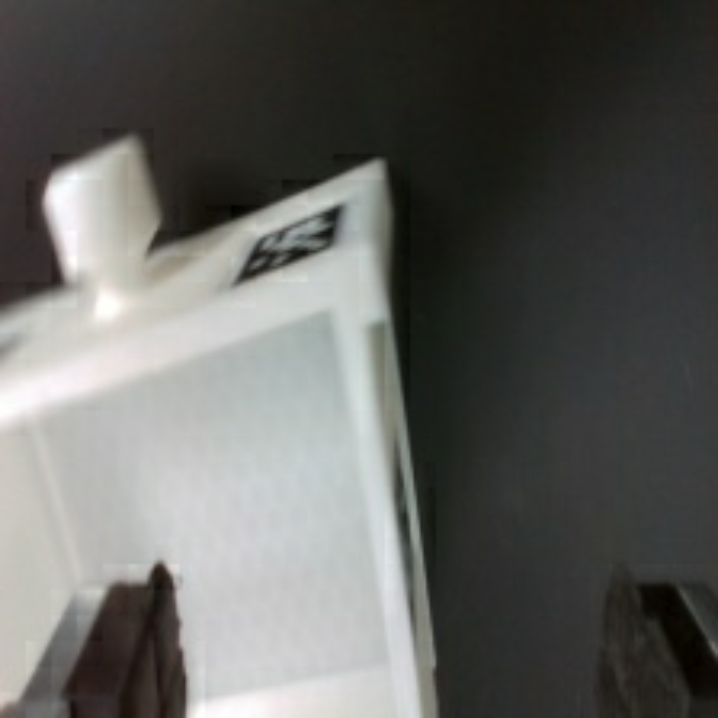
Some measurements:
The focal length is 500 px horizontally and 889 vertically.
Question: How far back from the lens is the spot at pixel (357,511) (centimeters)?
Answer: Roughly 14 cm

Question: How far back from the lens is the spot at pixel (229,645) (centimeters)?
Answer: Roughly 15 cm

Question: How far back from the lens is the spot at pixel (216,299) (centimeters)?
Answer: Roughly 9 cm

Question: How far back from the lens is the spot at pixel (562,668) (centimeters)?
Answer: Roughly 15 cm

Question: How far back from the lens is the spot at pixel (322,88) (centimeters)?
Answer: Roughly 12 cm

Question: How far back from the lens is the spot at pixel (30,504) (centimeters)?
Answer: Roughly 15 cm

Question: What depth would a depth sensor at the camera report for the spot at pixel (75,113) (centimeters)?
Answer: Roughly 12 cm

